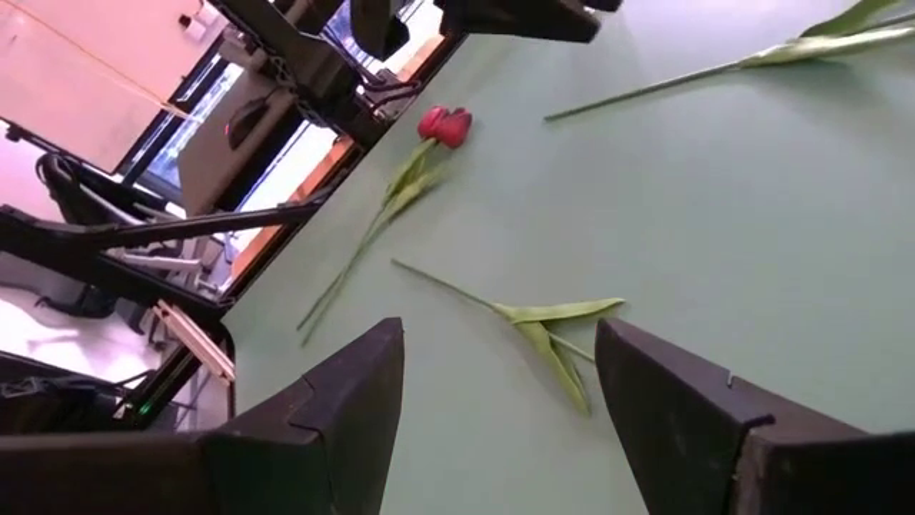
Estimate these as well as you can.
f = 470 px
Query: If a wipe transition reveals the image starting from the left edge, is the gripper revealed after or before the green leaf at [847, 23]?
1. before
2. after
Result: 1
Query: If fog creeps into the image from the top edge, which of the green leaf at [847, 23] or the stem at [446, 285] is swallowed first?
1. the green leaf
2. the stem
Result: 1
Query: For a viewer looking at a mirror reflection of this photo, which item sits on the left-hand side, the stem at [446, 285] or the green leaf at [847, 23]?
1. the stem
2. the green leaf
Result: 2
